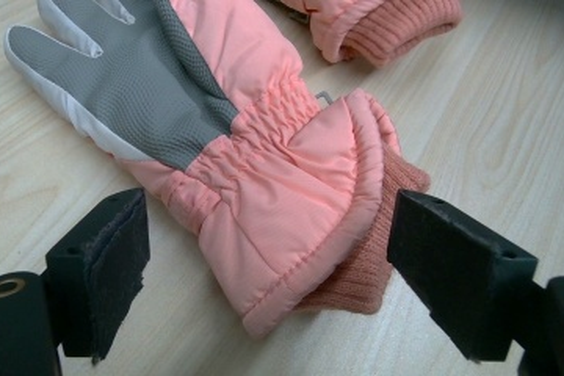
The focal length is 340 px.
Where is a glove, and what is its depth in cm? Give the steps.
Position in the image: (169, 79)
Edges: (138, 179), (291, 44)
Size in the image = sqrt((291 - 138)^2 + (179 - 44)^2) = 204 px
Real size: about 8.6 cm
Depth = focal length * real size / size in the image = 340 * 8.6 / 204 = 14.3 cm
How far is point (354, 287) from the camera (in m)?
0.12
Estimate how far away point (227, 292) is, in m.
0.12
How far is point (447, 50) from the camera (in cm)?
22.4
